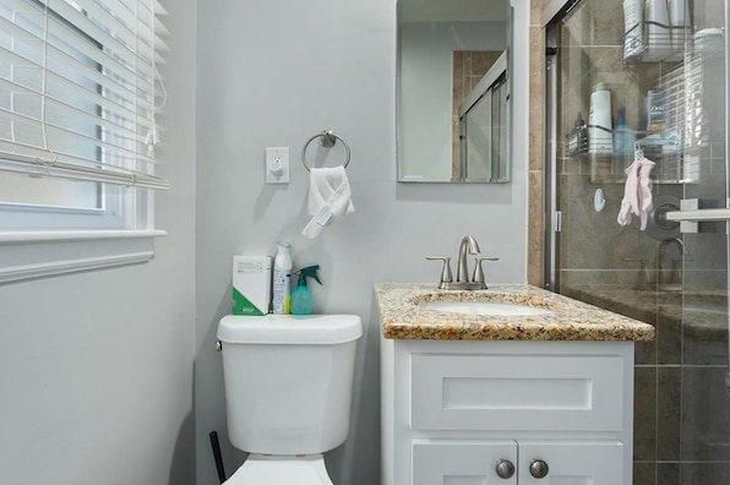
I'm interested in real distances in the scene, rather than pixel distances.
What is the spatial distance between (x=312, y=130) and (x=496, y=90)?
61 centimetres

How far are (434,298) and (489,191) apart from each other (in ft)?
1.43

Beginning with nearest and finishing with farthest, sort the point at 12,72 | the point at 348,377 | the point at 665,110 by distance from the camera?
the point at 12,72
the point at 665,110
the point at 348,377

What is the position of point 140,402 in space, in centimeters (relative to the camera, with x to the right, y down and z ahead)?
(-56, 40, 114)

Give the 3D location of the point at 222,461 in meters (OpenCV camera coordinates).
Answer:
(-0.46, 0.71, 1.48)

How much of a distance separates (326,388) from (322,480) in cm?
23

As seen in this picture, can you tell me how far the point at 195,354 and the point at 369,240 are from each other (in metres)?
0.70

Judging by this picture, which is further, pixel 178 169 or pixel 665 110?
pixel 178 169

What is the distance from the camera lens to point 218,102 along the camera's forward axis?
4.92 ft

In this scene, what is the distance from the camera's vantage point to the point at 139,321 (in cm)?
114

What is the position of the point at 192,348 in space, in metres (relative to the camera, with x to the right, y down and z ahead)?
(-0.57, 0.35, 1.52)

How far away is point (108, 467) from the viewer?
1.00 metres

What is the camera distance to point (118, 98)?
1133mm

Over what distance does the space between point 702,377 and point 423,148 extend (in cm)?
95

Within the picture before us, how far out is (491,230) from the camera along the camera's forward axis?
151 cm

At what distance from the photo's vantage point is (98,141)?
95cm

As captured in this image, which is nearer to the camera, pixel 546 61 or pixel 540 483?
pixel 540 483

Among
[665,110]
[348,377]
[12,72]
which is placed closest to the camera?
[12,72]

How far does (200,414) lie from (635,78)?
1581 millimetres

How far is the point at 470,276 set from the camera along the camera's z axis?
1.49m

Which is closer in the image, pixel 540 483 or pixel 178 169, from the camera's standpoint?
pixel 540 483

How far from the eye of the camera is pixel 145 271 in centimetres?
116

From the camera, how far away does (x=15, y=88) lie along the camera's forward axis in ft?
2.47
